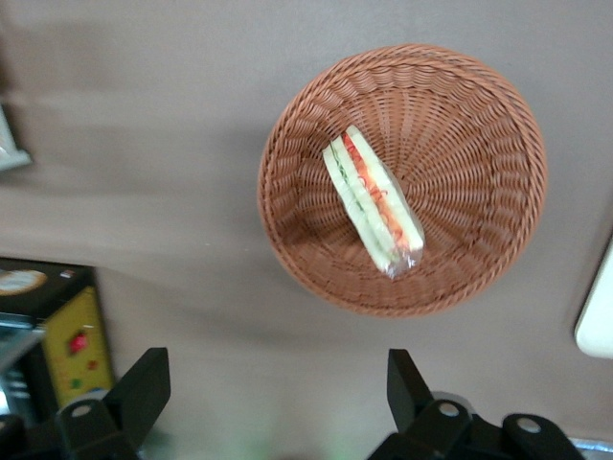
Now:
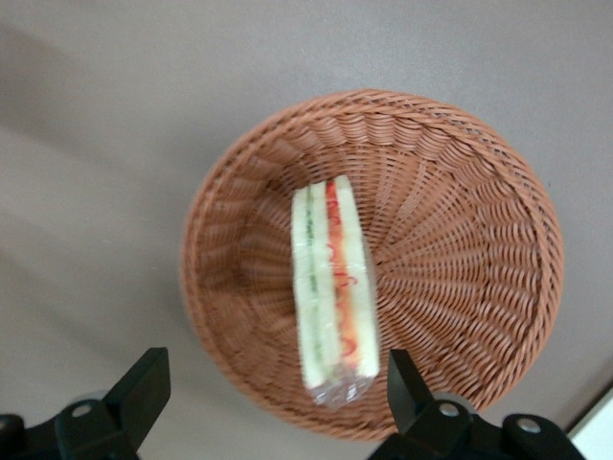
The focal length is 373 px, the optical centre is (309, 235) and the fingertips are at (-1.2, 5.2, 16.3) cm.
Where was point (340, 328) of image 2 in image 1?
[387, 226]
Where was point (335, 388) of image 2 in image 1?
[399, 264]
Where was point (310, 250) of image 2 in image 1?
[348, 185]
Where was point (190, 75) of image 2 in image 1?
[218, 103]
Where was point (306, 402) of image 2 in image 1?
[391, 299]
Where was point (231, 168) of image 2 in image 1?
[273, 154]
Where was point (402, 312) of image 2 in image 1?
[435, 206]
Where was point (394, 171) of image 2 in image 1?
[386, 106]
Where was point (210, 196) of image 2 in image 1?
[267, 179]
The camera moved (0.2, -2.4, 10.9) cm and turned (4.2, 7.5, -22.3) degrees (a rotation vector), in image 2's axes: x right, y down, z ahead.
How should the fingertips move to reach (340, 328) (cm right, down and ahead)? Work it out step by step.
Match in image 1: (387, 226)
Lens distortion: small
Corrected for the turn = (387, 226) rotated by (-4.2, -7.5, 22.3) degrees = (331, 273)
Disparity in y = 273 − 328 = -55 px
Pixels from centre = 273 − 235 = 38 px
Depth = (focal length × move down − pixels from centre × move ahead) / disparity = (373 × (-2.4) − 38 × 10.9) / (-55) = (-895.2 − 414.2) / (-55) = -1309.4 / (-55) = 23.8 cm
Right of the camera = (x − centre x) × depth / focal length = (340 − 309) × 23.8 / 373 = 2.0 cm
Down from the camera = (y − centre y) × depth / focal length = (328 − 235) × 23.8 / 373 = 5.9 cm
Offset = (right, down, depth) − fingertips = (2.0, 5.9, 23.8) − (-1.2, 5.2, 16.3) = (3.2, 0.7, 7.5) cm
Is that point where the fingertips would close? no
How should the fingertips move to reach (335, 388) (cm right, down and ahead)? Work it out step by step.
Match in image 1: (399, 264)
Lens distortion: small
Corrected for the turn = (399, 264) rotated by (-4.2, -7.5, 22.3) degrees = (328, 313)
Disparity in y = 313 − 388 = -75 px
Pixels from centre = 313 − 235 = 78 px
Depth = (focal length × move down − pixels from centre × move ahead) / disparity = (373 × (-2.4) − 78 × 10.9) / (-75) = (-895.2 − 850.2) / (-75) = -1745.4 / (-75) = 23.3 cm
Right of the camera = (x − centre x) × depth / focal length = (335 − 309) × 23.3 / 373 = 1.6 cm
Down from the camera = (y − centre y) × depth / focal length = (388 − 235) × 23.3 / 373 = 9.6 cm
Offset = (right, down, depth) − fingertips = (1.6, 9.6, 23.3) − (-1.2, 5.2, 16.3) = (2.8, 4.4, 7.0) cm
Is that point where the fingertips would close? no
